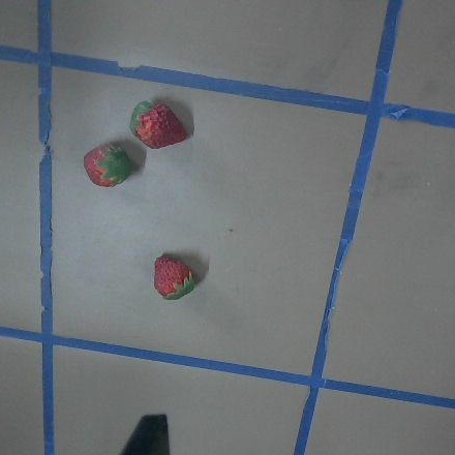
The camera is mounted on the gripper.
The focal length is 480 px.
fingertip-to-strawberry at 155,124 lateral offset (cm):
left by 9.7
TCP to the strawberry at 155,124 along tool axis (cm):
18.5
